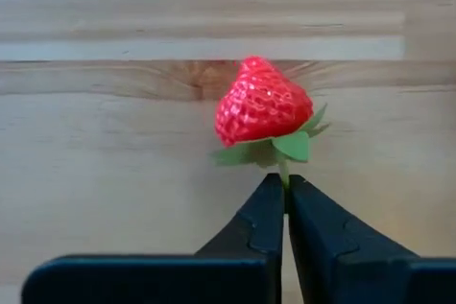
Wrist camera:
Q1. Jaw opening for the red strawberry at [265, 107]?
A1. 22 millimetres

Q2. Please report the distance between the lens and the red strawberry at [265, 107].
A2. 95 millimetres

